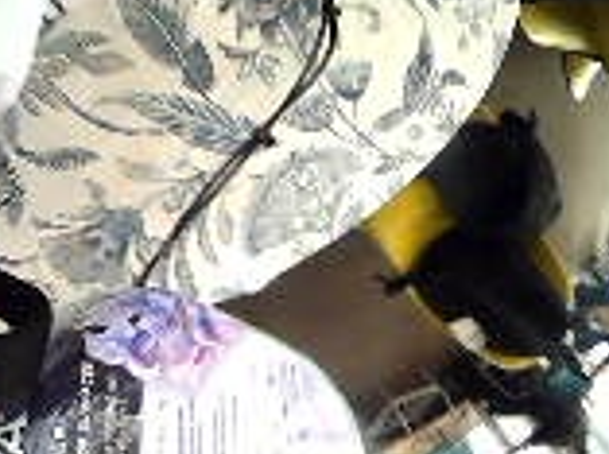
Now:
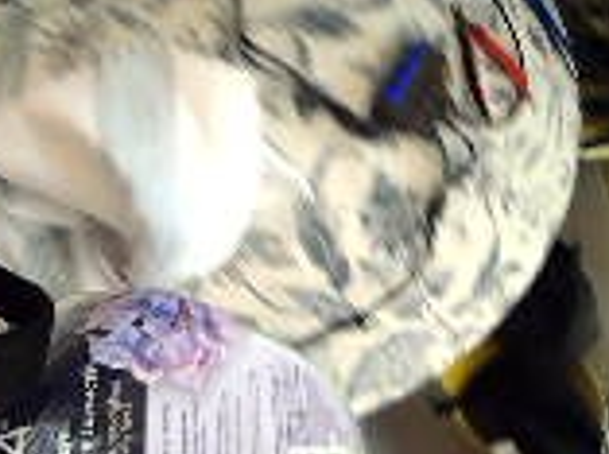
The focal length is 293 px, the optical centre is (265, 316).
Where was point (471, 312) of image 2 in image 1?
[402, 126]
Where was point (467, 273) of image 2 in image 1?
[390, 71]
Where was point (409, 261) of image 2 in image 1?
[298, 48]
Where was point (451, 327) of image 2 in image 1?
[378, 146]
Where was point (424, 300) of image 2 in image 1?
[334, 105]
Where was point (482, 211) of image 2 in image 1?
out of view
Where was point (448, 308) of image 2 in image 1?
[369, 118]
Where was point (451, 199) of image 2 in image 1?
out of view
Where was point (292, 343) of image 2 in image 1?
[151, 176]
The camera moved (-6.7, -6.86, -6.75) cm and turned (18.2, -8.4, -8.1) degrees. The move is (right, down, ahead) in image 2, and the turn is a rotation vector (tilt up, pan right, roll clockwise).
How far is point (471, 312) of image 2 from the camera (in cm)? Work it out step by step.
Same point in image 1: (402, 126)
Lens distortion: too large to triangulate
Estimated depth ≈ 29.8 cm
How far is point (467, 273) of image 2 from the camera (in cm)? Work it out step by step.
Same point in image 1: (390, 71)
Lens distortion: too large to triangulate
Estimated depth ≈ 27.6 cm
